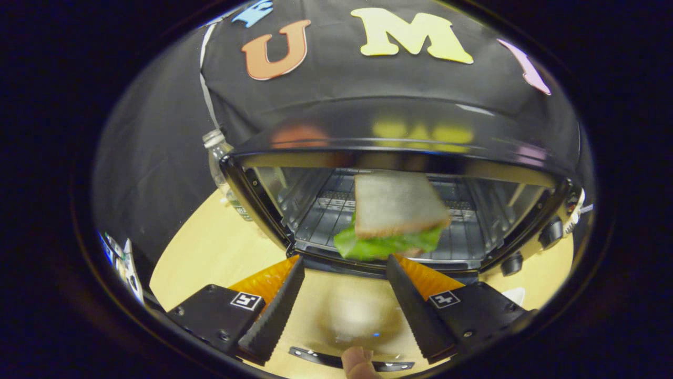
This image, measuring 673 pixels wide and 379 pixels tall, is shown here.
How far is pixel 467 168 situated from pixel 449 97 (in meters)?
0.449

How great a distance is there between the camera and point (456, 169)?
7.9cm

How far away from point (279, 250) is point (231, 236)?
0.457ft

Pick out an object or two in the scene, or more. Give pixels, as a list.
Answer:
- wire rack (316, 216)
- black electric oven (399, 131)

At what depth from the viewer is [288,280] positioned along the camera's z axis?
0.096 metres

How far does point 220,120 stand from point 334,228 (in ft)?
2.957

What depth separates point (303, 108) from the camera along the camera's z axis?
505mm

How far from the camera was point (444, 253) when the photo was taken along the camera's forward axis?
6.56 inches

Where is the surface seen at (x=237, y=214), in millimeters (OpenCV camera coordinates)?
(-240, 57, 349)

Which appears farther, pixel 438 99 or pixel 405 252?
pixel 438 99

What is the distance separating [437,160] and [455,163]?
11 millimetres

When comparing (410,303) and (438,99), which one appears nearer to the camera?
(410,303)

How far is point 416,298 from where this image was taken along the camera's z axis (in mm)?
68

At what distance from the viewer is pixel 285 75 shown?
16.73 inches

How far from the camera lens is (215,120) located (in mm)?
650

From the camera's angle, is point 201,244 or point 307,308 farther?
point 201,244

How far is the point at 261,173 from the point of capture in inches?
5.90

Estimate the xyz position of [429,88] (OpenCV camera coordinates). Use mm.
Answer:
(253, -332, 330)
